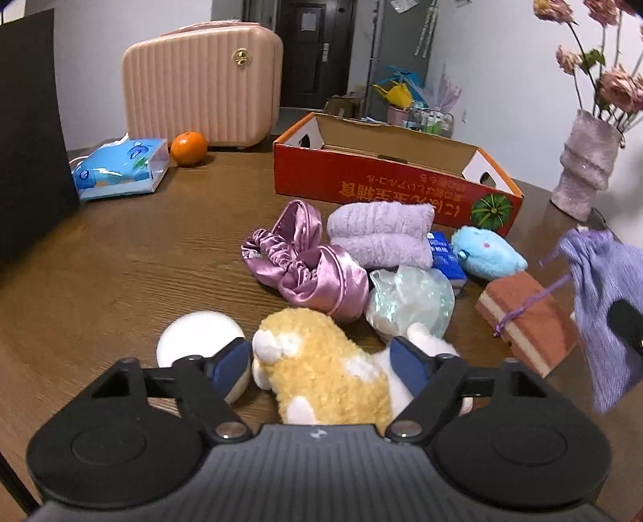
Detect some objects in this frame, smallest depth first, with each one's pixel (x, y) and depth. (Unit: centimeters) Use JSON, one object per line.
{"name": "yellow plush toy", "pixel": [316, 375], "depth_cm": 14.1}
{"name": "brown sponge block", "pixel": [541, 337], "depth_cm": 19.5}
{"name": "lavender folded towel", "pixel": [375, 235], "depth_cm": 22.7}
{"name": "purple satin scrunchie", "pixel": [290, 258], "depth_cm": 23.6}
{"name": "blue tissue pack", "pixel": [444, 259], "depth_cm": 26.8}
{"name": "blue plush toy", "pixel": [483, 253], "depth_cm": 26.9}
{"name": "red cardboard box", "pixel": [322, 157], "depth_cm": 34.5}
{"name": "blue tissue pack", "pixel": [127, 167], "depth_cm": 34.5}
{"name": "pink suitcase", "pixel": [220, 80], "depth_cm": 42.3}
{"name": "orange fruit", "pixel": [189, 148], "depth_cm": 43.6}

